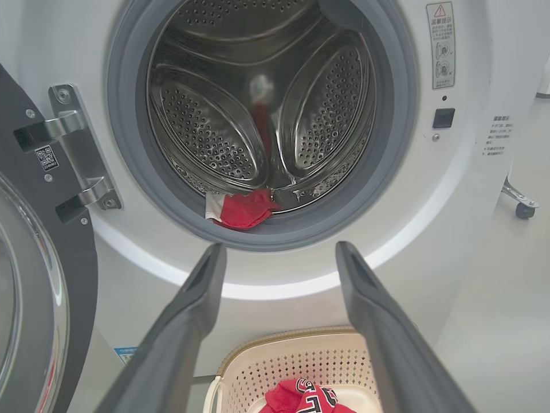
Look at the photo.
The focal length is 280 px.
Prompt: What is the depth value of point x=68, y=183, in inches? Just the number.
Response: 10.9

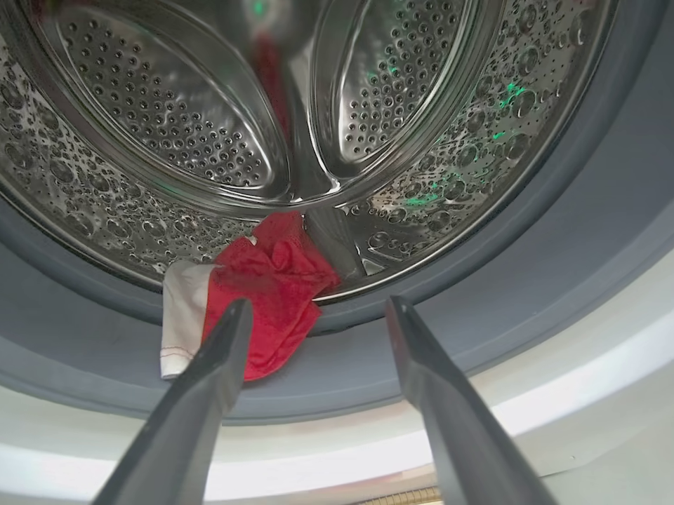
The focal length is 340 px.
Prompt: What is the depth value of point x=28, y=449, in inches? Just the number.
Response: 6.5

